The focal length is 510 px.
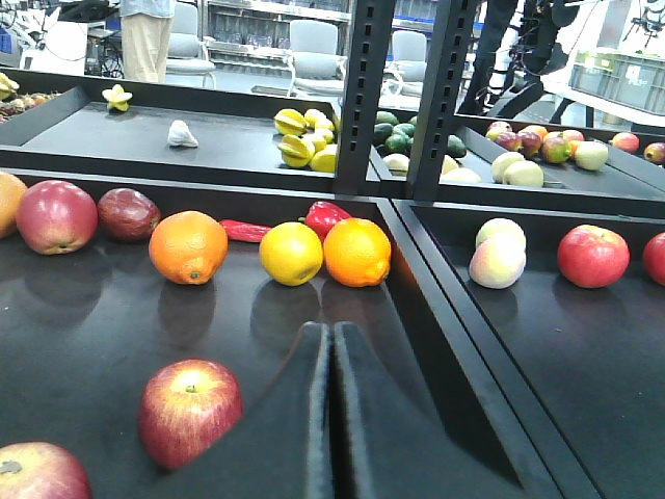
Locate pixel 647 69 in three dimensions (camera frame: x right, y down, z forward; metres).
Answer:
(1.397, -0.729, 2.285)

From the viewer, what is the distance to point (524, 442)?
39.0 centimetres

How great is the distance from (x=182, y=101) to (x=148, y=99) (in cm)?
9.8

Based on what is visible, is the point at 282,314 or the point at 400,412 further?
the point at 282,314

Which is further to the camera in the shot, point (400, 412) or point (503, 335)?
point (503, 335)

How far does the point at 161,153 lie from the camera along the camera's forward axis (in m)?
1.15

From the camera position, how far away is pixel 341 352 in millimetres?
100

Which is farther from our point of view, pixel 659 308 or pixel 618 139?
pixel 618 139

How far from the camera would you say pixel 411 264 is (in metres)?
0.64

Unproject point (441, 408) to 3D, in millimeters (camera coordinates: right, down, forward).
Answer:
(106, 168, 498)

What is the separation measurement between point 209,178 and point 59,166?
0.789 ft

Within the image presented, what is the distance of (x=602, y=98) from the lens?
8.515 ft

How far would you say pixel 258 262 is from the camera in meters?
0.74

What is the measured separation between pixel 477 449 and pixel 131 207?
0.54 metres

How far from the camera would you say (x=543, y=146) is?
1.48 metres

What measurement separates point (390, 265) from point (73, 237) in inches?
16.44

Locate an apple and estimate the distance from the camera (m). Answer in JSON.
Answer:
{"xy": [191, 410], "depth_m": 0.378}

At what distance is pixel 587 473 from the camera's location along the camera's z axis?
0.39 meters
